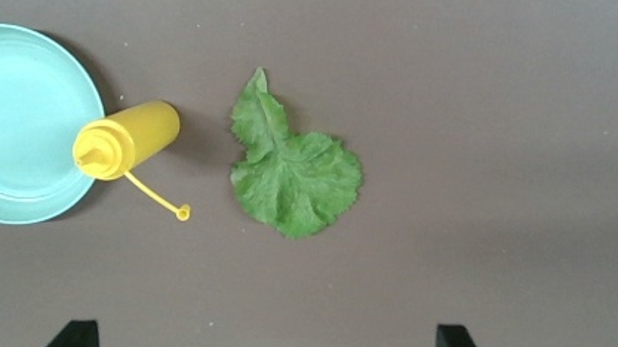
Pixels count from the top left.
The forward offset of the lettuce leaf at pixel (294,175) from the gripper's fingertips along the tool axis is 40.7 cm.
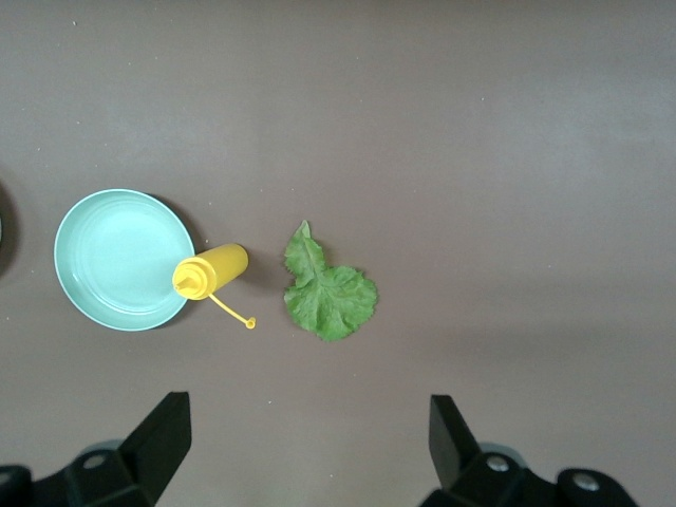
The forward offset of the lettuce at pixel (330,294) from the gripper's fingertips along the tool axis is 40.7 cm.
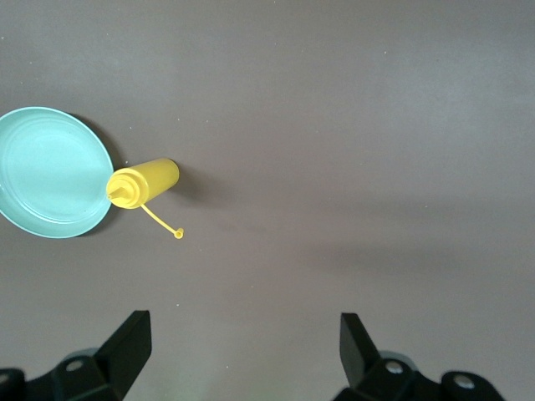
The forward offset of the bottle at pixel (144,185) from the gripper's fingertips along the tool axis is 21.8 cm.
